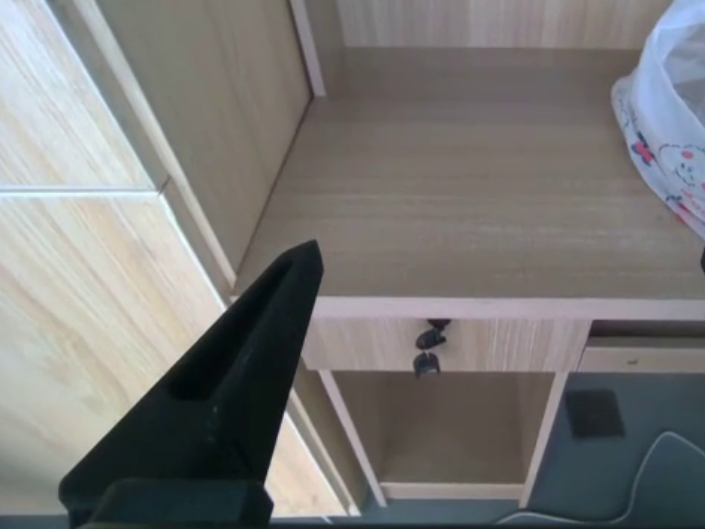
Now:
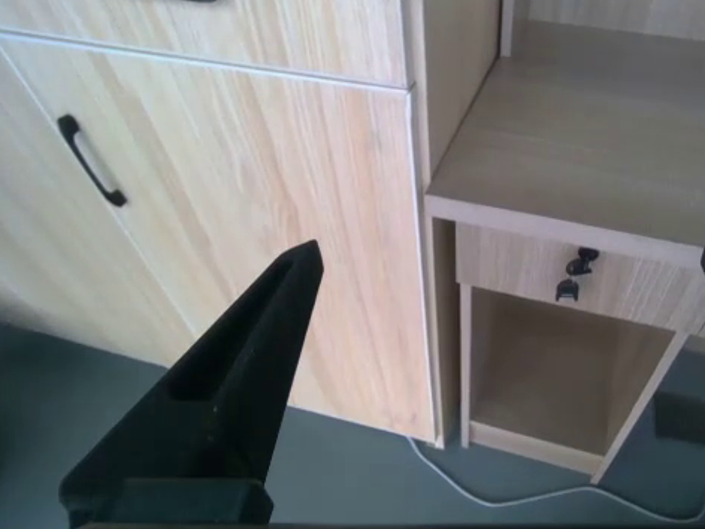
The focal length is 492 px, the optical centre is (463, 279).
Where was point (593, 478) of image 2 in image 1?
[521, 503]
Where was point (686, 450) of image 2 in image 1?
[604, 446]
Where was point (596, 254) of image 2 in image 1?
[448, 321]
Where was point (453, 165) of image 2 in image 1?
[264, 248]
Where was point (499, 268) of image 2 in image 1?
[349, 349]
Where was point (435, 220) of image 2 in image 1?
hidden
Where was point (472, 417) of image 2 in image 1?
[381, 479]
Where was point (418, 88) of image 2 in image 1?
[177, 182]
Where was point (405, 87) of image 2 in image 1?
[153, 188]
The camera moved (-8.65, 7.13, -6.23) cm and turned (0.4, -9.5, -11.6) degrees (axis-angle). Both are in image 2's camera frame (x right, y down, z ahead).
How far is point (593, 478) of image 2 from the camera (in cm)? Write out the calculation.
In image 1: (521, 503)
Lens distortion: small
Corrected for the turn = (521, 503) rotated by (-0.4, 9.5, 11.6) degrees = (557, 529)
Shift in y = 529 - 478 = 51 px
Pixels from centre = 529 - 279 = 250 px
Depth = (focal length * move down - pixels from centre * move ahead) / shift = (492 * 7.13 - 250 * (-6.23)) / 51 = (3507.96 - (-1557.5)) / 51 = 5065.46 / 51 = 99.3 cm
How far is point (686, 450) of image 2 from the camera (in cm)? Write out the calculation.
In image 1: (604, 446)
Lens distortion: small
Corrected for the turn = (604, 446) rotated by (-0.4, 9.5, 11.6) degrees = (657, 495)
Shift in y = 495 - 450 = 45 px
Pixels from centre = 495 - 279 = 216 px
Depth = (focal length * move down - pixels from centre * move ahead) / shift = (492 * 7.13 - 216 * (-6.23)) / 45 = (3507.96 - (-1345.68)) / 45 = 4853.64 / 45 = 107.9 cm
